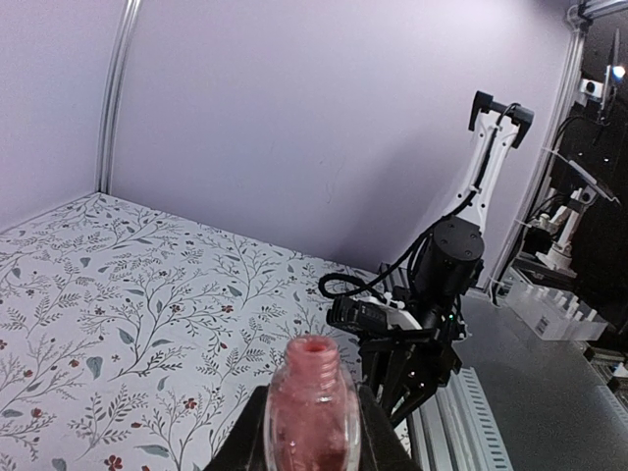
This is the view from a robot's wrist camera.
Q: What's the camera depth reading for the spot at pixel x=427, y=78?
[A] 128 millimetres [B] 58 millimetres [C] 618 millimetres [D] 282 millimetres
A: C
Q: Could you check if the spot at pixel x=374, y=298 is closer to the camera than 130 millimetres?
[A] Yes [B] No
A: B
Q: Find out if the spot at pixel x=57, y=295 is farther than 900 millimetres from the camera
[A] Yes [B] No
A: B
Q: Say the depth of the spot at pixel x=439, y=369.
[A] 506 millimetres [B] 1510 millimetres [C] 293 millimetres [D] 875 millimetres
A: C
Q: Find the distance between the spot at pixel x=568, y=137 and the camera.
[A] 586 millimetres [B] 326 millimetres
A: A
Q: Where along the depth axis is the spot at pixel x=136, y=378, counting from the camera?
[A] 142 millimetres [B] 632 millimetres [C] 67 millimetres [D] 299 millimetres
A: D
Q: I want to know how far the spot at pixel x=510, y=77 is from the camera.
[A] 327 millimetres [B] 180 millimetres [C] 591 millimetres [D] 1071 millimetres
A: C
Q: If you measured straight from the spot at pixel x=57, y=295 to the spot at pixel x=374, y=298 with a ruler, what would you get?
[A] 210 millimetres [B] 408 millimetres
A: B
